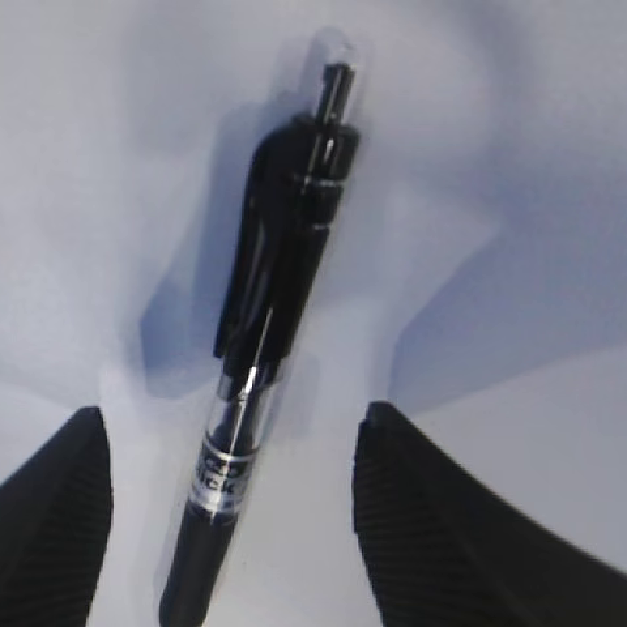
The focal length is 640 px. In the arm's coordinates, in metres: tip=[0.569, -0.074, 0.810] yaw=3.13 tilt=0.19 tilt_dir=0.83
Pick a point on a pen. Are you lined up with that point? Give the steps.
Pen: at (265, 340)
Where the gripper would land: (229, 407)
Error right in the image: about 0.006 m
Error up in the image: about 0.016 m
Image right, in the arm's axes = (cos(yaw), sin(yaw)) = (cos(3.13), sin(3.13)) = (-1.000, 0.012)
Image up, in the arm's axes = (-sin(yaw), cos(yaw)) = (-0.012, -1.000)
Move = error right * image right + error up * image up = 0.006 * (-1.000, 0.012) + 0.016 * (-0.012, -1.000) = (-0.006, -0.016) m
Goal = tip + move = (0.569, -0.074) + (-0.006, -0.016) = (0.563, -0.090) m
Distance to move = sqrt((-0.006)^2 + (-0.016)^2) = 0.017 m
Lined up (within 0.02 m)? 0.017 < 0.02, so yes
